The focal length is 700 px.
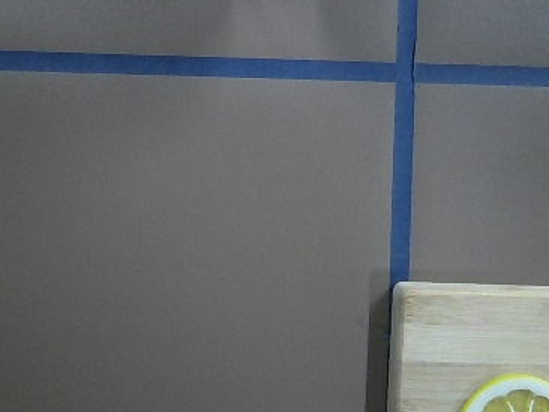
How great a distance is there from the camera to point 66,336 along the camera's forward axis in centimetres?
35.0

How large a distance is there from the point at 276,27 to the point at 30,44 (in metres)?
0.122

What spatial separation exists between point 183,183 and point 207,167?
0.015 metres

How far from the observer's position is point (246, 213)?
350 millimetres

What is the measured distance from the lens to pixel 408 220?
35.7 cm

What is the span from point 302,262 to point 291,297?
18 millimetres

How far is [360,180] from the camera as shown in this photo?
353 millimetres

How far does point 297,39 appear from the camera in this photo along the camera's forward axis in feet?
1.130

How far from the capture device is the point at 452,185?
356 millimetres

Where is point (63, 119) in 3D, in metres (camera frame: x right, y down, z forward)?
(-0.104, -0.043, 0.340)

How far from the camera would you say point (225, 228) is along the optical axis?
35.0 cm

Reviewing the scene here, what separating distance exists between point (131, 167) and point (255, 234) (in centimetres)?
7.1

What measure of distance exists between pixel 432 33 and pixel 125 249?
189mm

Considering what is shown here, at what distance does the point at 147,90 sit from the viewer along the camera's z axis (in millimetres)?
342

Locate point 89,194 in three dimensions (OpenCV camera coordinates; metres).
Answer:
(-0.092, -0.006, 0.344)

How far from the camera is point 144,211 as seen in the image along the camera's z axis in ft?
1.138

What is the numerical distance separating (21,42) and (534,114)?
0.853 feet

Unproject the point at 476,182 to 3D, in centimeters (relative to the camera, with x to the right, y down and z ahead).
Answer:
(10.2, -1.2, 35.7)
